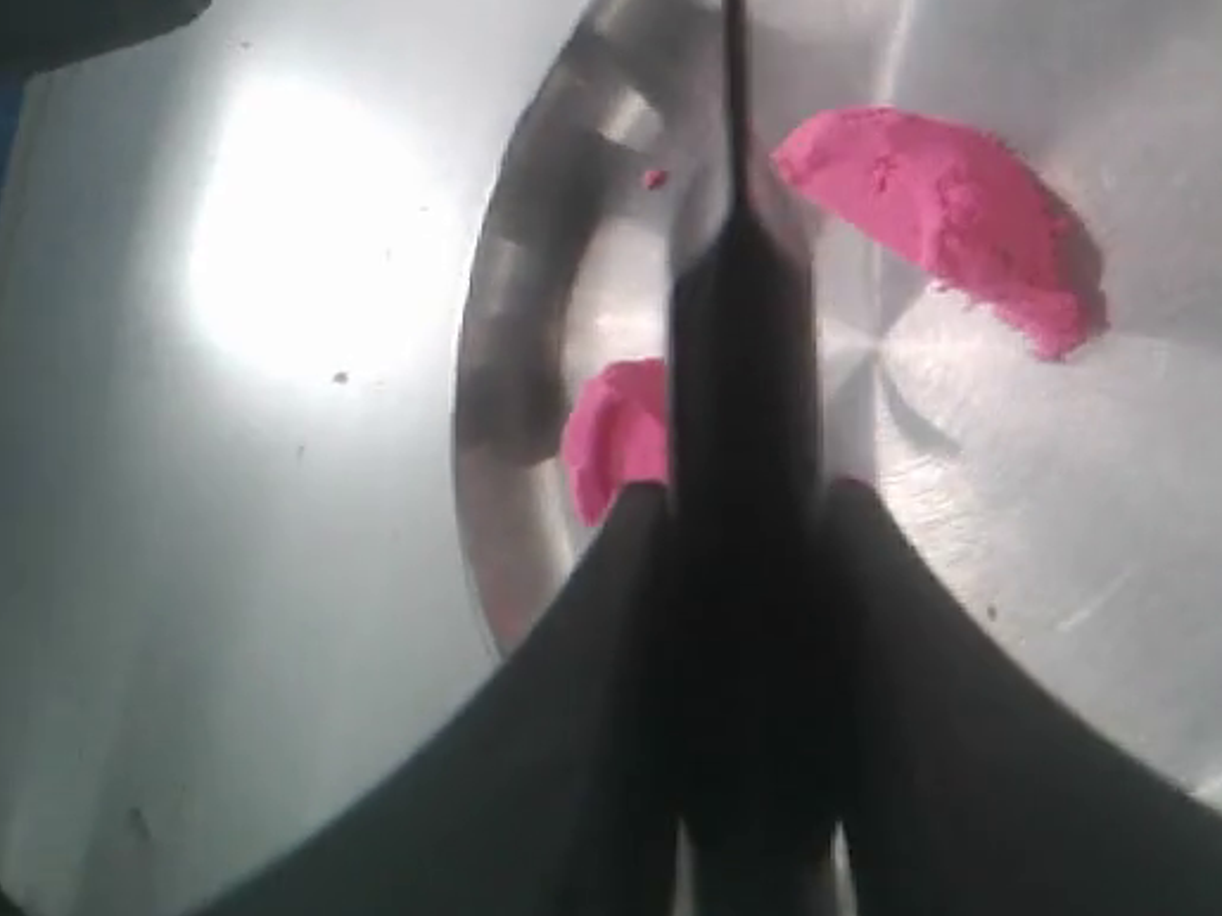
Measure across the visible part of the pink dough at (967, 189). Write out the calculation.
Actual span ~ 3.4 cm
Edge pixels: (916, 264), (1000, 143)
Span in pixels = sqrt((1000 - 916)**2 + (264 - 143)**2) = 147 px
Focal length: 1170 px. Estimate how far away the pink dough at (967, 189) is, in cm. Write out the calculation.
Depth = focal length * actual span / span in pixels = 1170 * 3.4 / 147 = 27.1 cm
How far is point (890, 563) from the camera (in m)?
0.098
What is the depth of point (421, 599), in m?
0.352
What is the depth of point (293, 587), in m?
0.398
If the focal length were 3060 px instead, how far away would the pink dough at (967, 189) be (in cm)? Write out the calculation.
Depth = focal length * actual span / span in pixels = 3060 * 3.4 / 147 = 70.8 cm
